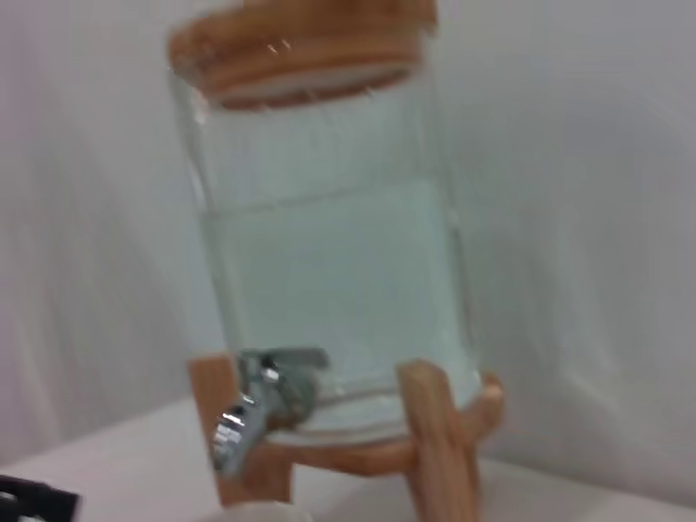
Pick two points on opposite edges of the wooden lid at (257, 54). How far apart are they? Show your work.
Real span ≈ 12.4 cm
Edge pixels: (170, 61), (419, 43)
Apparent span = √((419 - 170)² + (61 - 43)²) = 250 px
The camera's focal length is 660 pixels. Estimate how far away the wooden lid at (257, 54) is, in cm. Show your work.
Distance = focal length × real span / apparent span = 660 × 12.4 / 250 = 32.7 cm
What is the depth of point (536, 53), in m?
0.443
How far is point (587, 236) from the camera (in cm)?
44.1
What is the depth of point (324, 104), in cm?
32.0
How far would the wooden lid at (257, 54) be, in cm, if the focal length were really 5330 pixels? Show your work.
Distance = focal length × real span / apparent span = 5330 × 12.4 / 250 = 264.4 cm
